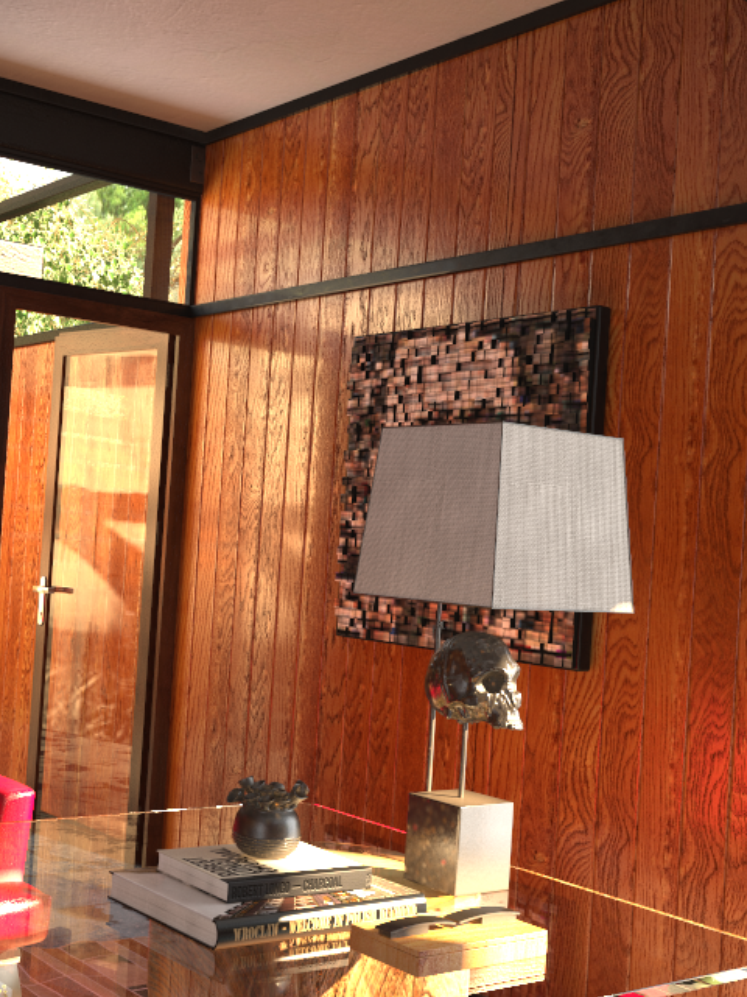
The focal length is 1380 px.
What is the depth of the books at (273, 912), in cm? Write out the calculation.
Opposite edges: (112, 900), (425, 910)
True size ≈ 45.5 cm
Size in pixels = sqrt((425 - 112)^2 + (910 - 900)^2) = 313 px
Distance from the camera = focal length * true size / size in pixels = 1380 * 45.5 / 313 = 200.6 cm
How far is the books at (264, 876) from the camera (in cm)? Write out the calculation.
Opposite edges: (158, 870), (368, 867)
True size ≈ 30.9 cm
Size in pixels = sqrt((368 - 158)^2 + (870 - 867)^2) = 210 px
Distance from the camera = focal length * true size / size in pixels = 1380 * 30.9 / 210 = 203.1 cm
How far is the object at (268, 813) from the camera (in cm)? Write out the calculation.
Opposite edges: (266, 782), (266, 859)
True size ≈ 11.4 cm
Size in pixels = 859 - 782 = 77 px
Distance from the camera = focal length * true size / size in pixels = 1380 * 11.4 / 77 = 204.3 cm
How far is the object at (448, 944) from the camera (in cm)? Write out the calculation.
Opposite edges: (352, 949), (547, 937)
True size ≈ 26.3 cm
Size in pixels = sqrt((547 - 352)^2 + (949 - 937)^2) = 195 px
Distance from the camera = focal length * true size / size in pixels = 1380 * 26.3 / 195 = 186.1 cm
